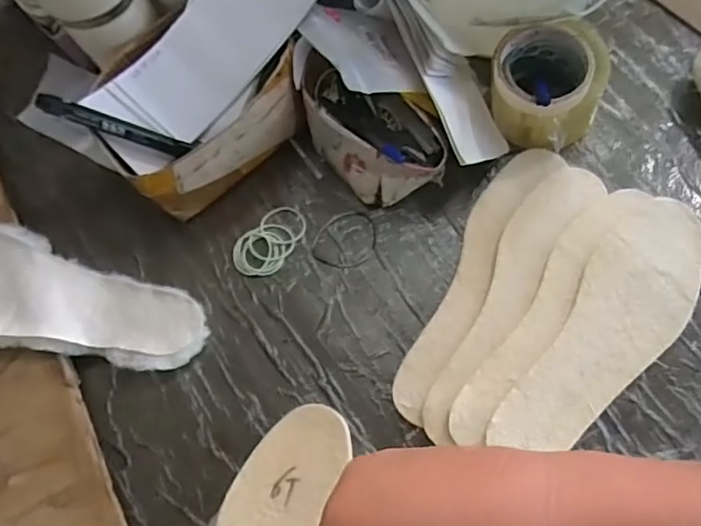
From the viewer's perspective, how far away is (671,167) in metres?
0.51

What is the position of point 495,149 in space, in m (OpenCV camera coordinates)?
(0.140, -0.108, 0.540)

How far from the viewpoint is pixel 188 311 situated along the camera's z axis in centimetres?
54.0

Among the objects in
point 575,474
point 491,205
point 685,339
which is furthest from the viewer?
point 491,205

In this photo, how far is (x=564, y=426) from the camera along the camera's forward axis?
17.50 inches

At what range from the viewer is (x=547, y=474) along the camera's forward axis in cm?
20.8

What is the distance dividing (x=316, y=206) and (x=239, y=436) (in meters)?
0.23

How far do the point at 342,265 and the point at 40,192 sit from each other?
32.2 centimetres

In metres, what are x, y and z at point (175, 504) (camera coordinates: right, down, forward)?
(-0.144, 0.204, 0.497)

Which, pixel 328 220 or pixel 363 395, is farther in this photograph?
pixel 328 220

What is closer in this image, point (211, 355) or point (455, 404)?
point (455, 404)

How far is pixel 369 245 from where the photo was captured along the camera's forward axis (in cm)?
54.7

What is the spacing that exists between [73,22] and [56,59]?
13.0 centimetres

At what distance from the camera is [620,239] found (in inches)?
18.73

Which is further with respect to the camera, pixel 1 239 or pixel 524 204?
pixel 1 239

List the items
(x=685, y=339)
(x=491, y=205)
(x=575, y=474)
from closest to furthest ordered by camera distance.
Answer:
(x=575, y=474), (x=685, y=339), (x=491, y=205)

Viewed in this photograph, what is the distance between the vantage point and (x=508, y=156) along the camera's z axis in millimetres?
543

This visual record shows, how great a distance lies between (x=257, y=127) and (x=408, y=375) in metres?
0.26

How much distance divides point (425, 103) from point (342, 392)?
0.26m

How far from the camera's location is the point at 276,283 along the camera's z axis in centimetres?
55.2

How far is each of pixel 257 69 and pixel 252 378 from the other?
27.7 centimetres

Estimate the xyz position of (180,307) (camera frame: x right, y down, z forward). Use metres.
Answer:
(-0.150, 0.041, 0.542)

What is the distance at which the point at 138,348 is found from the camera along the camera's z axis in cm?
53.4
